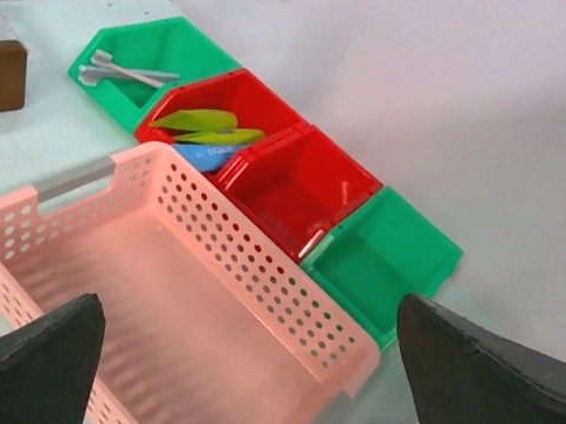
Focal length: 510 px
After going 20 centimeters forward, am I still short of the tray at <236, 354>?
Answer: no
Operator question: is the tray at <236, 354> to the gripper's left in this view?
Answer: yes
